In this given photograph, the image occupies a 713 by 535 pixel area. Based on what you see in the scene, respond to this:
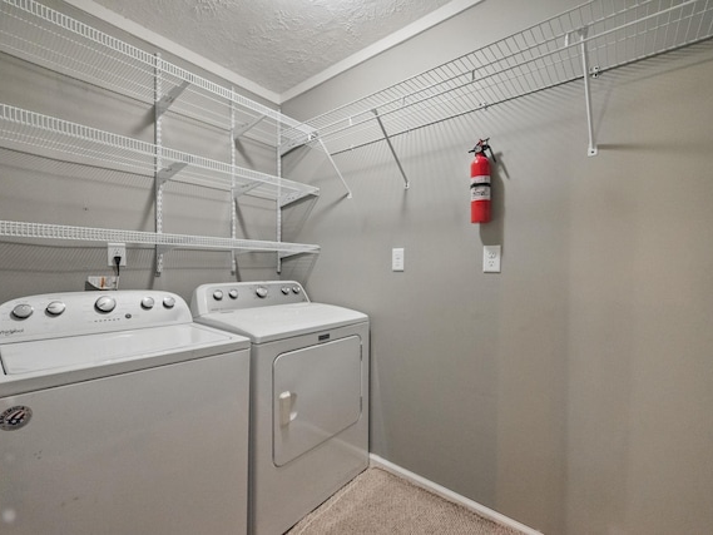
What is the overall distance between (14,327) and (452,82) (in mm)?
2101

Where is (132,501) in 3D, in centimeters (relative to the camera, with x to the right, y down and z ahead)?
(-68, 72, 98)

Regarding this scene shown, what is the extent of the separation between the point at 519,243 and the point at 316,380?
114 cm

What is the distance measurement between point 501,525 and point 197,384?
1.48 m

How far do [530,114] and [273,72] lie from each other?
5.57ft

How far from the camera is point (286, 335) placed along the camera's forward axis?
1388mm

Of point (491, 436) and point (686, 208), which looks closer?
point (686, 208)

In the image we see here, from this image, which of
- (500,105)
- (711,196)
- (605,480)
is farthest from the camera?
(500,105)

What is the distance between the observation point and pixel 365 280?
1.95m

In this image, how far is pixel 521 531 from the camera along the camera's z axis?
4.51 ft

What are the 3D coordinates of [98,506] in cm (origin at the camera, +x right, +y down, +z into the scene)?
(-73, 68, 91)

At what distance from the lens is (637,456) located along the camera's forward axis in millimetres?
1130

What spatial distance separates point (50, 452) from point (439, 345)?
1473mm

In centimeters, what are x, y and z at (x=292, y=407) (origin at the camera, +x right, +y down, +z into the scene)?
(-29, 63, 142)

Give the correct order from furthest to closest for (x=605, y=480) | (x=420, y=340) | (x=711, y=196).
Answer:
(x=420, y=340)
(x=605, y=480)
(x=711, y=196)

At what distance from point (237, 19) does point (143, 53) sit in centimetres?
53

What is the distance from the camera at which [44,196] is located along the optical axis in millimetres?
1495

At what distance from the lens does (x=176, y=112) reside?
1.91 m

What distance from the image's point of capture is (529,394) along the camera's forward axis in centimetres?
137

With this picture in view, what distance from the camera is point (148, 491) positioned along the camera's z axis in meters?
1.01

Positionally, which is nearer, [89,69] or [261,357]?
[261,357]

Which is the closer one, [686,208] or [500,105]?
[686,208]

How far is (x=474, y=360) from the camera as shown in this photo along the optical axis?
1.52 m
